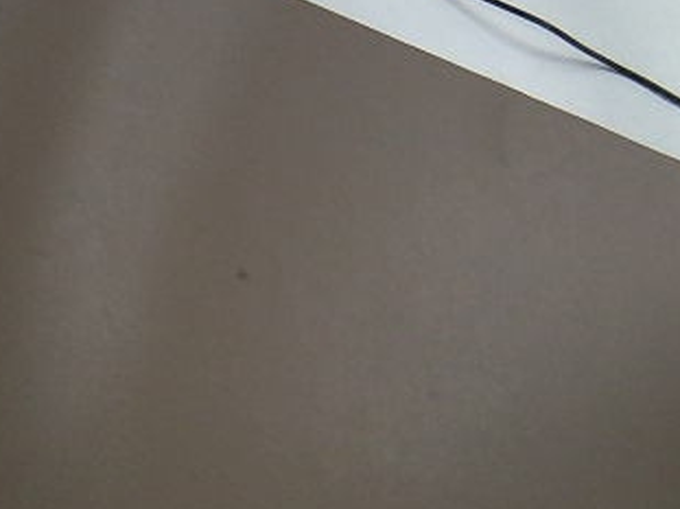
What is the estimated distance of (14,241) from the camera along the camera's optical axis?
29.1cm

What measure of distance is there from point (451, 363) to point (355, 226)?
0.185 ft

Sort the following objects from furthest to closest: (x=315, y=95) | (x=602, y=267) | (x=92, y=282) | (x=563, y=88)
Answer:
(x=563, y=88), (x=602, y=267), (x=315, y=95), (x=92, y=282)

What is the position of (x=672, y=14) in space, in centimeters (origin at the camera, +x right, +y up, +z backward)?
(18.8, 13.5, -60.8)

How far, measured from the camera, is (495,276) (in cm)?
36.3

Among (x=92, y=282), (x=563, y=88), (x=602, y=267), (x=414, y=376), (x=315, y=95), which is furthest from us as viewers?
(x=563, y=88)

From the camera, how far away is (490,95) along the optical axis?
0.398 metres

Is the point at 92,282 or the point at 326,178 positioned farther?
the point at 326,178

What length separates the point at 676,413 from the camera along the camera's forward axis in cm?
37.2

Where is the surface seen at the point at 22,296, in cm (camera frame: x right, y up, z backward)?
(-9.0, -1.2, -28.5)

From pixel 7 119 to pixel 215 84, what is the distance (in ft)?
0.234

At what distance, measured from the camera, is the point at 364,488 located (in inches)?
12.07

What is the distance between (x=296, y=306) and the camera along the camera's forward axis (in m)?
0.323

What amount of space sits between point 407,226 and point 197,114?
0.080 metres

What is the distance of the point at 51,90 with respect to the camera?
31.7cm

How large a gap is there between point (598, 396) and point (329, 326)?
104 mm

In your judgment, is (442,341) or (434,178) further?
(434,178)

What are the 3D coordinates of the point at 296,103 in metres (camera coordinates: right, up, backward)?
(-0.015, 0.051, -0.356)

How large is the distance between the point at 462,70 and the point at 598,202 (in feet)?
0.236

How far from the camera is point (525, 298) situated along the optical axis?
14.35 inches

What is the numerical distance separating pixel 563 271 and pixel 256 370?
130 millimetres

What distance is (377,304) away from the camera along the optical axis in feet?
1.103

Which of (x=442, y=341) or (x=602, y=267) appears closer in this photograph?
(x=442, y=341)
